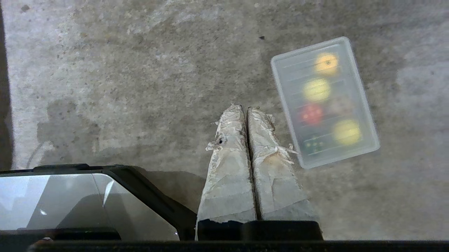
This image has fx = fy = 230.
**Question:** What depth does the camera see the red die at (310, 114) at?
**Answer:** 54.5 cm

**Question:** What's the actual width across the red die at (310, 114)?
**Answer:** 5.2 cm

